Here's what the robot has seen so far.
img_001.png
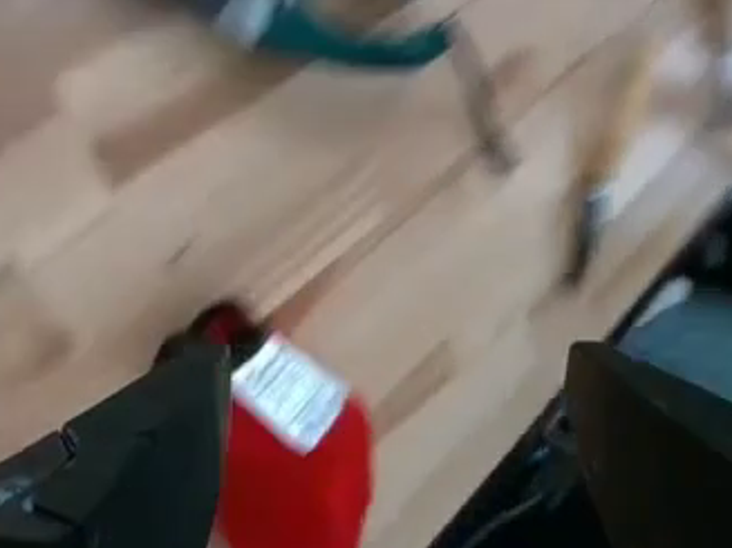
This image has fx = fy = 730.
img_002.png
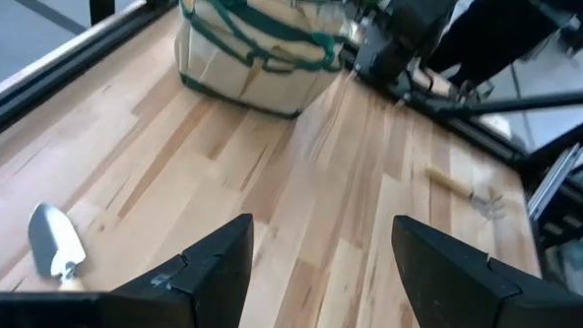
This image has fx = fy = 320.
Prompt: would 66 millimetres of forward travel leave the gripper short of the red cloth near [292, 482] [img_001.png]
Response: yes

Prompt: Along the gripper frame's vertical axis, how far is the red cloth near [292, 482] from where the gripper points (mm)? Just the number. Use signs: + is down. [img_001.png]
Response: +124

